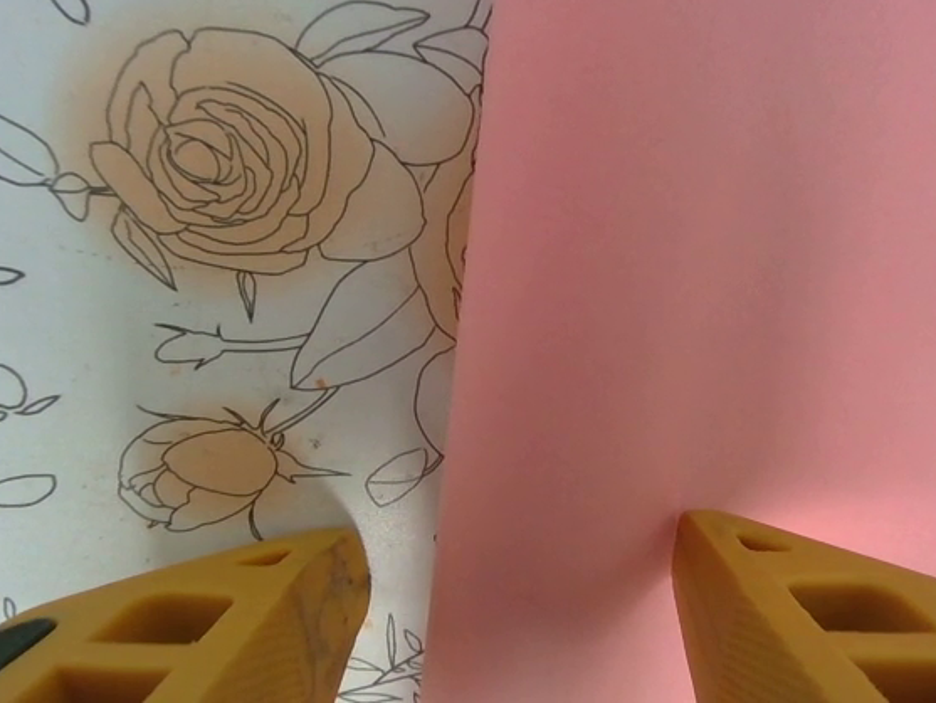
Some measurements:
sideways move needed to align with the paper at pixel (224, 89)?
Around 30 millimetres left.
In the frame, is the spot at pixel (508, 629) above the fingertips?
No.
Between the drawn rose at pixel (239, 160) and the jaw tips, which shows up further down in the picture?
In the picture, the jaw tips appear further down.
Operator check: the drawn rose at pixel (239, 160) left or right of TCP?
My answer: left.
